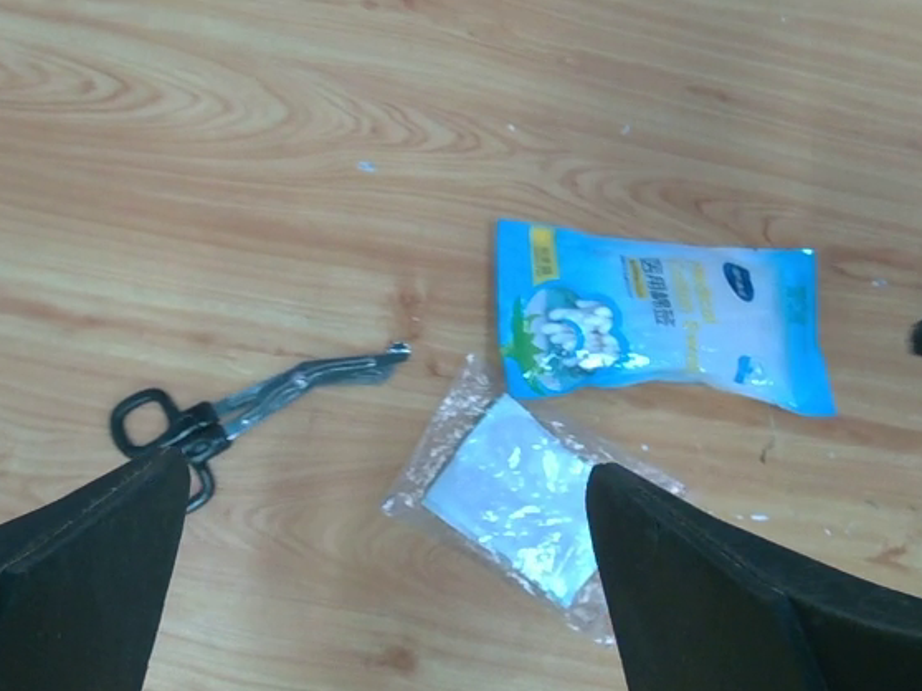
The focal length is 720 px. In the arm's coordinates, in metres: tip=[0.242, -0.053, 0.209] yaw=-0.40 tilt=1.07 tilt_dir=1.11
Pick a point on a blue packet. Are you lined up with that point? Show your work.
Blue packet: at (625, 313)
Going straight down, the gripper lands at: (342, 504)
Gap right in the image ≈ 0.136 m
Gap up in the image ≈ 0.095 m
Image right, in the arm's axes = (cos(yaw), sin(yaw)) = (cos(-0.40), sin(-0.40)) = (0.921, -0.389)
Image up, in the arm's axes = (-sin(yaw), cos(yaw)) = (0.389, 0.921)
Move = gap right × image right + gap up × image up = 0.136 × (0.921, -0.389) + 0.095 × (0.389, 0.921) = (0.162, 0.035) m
New position = tip + move = (0.242, -0.053) + (0.162, 0.035) = (0.404, -0.018) m
Distance to move = √(0.162² + 0.035²) = 0.166 m
Lined up (within 0.02 m)? 0.166 ≥ 0.02, so no
